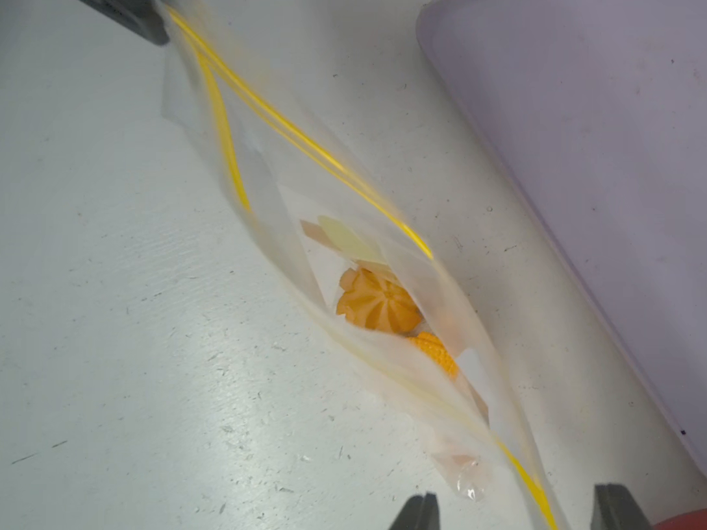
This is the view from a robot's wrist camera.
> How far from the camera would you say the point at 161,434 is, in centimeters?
27.0cm
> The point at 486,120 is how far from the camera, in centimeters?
30.4cm
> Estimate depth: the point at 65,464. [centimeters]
27.4cm
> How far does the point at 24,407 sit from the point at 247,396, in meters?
0.112m
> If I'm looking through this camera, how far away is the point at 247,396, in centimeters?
26.8cm
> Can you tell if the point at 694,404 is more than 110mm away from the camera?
Yes
